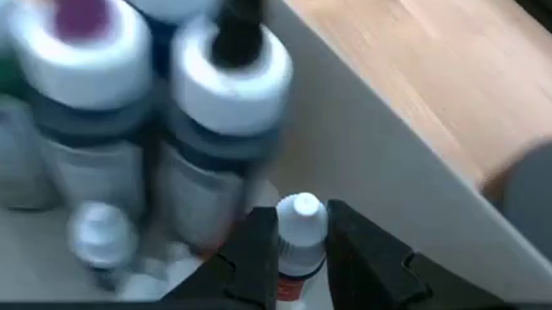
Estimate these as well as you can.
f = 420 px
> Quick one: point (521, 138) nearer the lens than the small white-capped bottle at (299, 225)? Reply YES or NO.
NO
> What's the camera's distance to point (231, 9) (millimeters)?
about 90 mm
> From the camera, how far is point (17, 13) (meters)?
about 0.10 m
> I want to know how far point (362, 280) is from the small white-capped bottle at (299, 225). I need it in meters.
about 0.03 m
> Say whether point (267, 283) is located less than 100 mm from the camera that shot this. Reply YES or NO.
YES
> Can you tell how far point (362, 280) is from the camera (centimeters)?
about 8 cm
